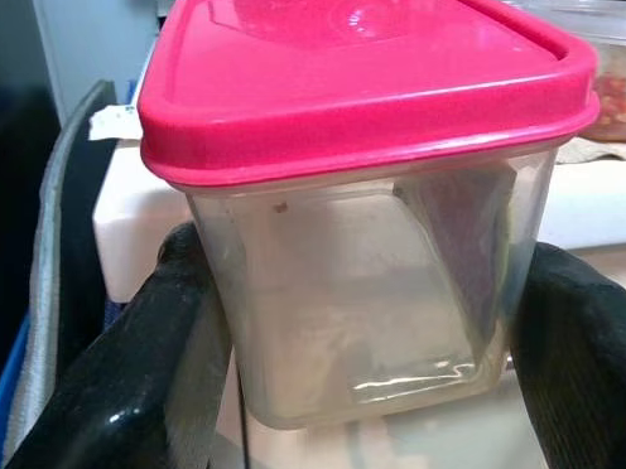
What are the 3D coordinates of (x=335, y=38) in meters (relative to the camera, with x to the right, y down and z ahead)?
(0.004, -0.035, 0.089)

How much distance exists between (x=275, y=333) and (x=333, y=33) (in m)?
0.06

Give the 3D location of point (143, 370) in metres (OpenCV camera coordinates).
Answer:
(-0.020, 0.016, 0.062)

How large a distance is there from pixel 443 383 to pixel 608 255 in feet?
0.57

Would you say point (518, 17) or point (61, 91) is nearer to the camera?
point (518, 17)

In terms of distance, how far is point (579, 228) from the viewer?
21.1cm

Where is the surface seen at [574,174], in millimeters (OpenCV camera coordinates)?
(115, -26, 218)

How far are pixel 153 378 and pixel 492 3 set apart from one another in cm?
8.8

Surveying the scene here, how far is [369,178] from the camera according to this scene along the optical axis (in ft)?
0.22

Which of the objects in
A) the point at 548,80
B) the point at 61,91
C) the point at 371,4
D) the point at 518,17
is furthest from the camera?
the point at 61,91

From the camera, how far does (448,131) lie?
63 millimetres

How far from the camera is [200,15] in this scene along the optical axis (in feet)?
0.37

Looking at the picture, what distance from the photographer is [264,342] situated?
89 millimetres

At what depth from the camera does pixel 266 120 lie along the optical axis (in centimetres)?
6.0

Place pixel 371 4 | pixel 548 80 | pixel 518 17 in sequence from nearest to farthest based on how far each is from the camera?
pixel 548 80
pixel 518 17
pixel 371 4

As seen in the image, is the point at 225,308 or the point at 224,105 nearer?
the point at 224,105

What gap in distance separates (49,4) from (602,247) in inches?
23.95

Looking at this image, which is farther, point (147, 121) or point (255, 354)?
point (255, 354)

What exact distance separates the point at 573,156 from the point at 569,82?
0.19 metres

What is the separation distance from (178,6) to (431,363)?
97mm

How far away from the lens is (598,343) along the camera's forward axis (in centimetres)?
6.3

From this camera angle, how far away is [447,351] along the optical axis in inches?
3.70

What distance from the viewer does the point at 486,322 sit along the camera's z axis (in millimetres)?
87
